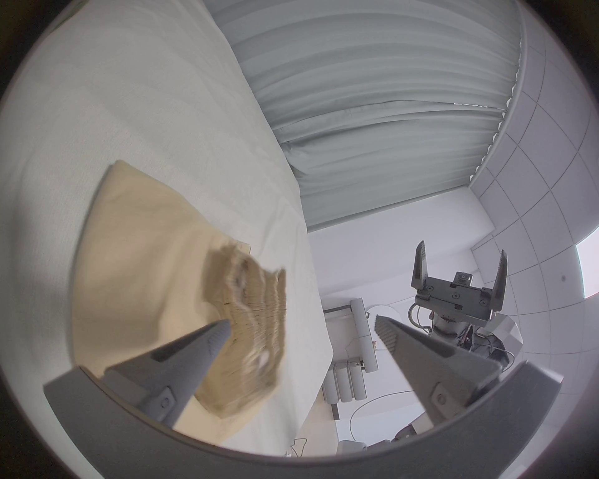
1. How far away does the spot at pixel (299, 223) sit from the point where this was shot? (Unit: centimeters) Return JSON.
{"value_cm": 97}
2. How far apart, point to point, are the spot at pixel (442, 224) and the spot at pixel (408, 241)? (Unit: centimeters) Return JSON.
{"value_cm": 59}
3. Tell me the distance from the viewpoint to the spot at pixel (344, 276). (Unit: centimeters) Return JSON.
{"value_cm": 205}
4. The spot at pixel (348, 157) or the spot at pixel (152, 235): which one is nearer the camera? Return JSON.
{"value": "spot at pixel (152, 235)"}
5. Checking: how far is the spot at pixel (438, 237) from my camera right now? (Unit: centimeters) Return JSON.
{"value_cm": 174}
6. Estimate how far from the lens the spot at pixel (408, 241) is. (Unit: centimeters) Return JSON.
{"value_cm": 187}
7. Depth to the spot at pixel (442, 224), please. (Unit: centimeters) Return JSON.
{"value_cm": 174}
